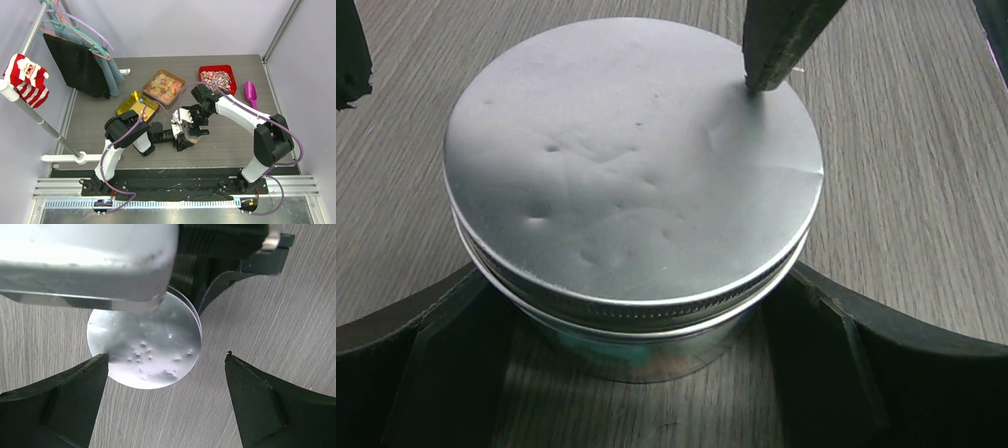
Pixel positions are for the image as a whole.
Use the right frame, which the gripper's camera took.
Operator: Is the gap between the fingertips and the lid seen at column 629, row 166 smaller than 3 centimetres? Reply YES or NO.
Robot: NO
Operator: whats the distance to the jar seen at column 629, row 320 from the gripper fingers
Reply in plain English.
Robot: Around 6.9 centimetres, I'd say.
